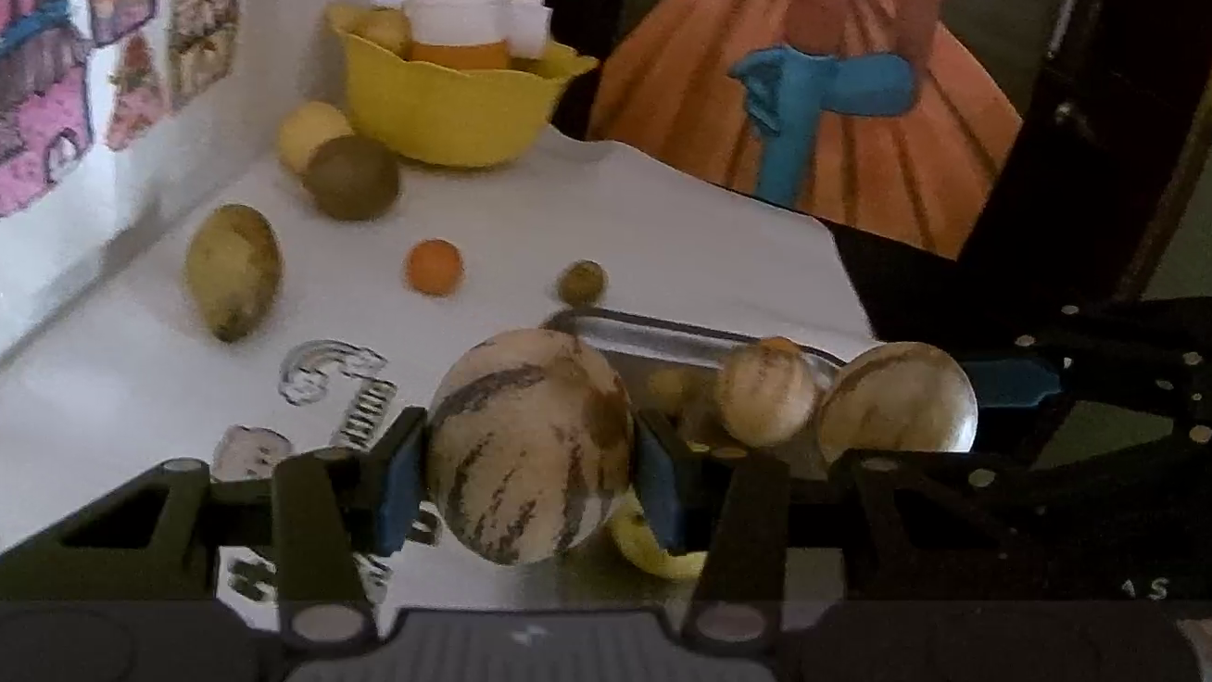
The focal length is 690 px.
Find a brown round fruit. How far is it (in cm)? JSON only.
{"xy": [350, 181], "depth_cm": 42.7}
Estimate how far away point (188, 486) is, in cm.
8.7
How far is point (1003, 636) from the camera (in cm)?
4.7
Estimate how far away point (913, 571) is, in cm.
6.3
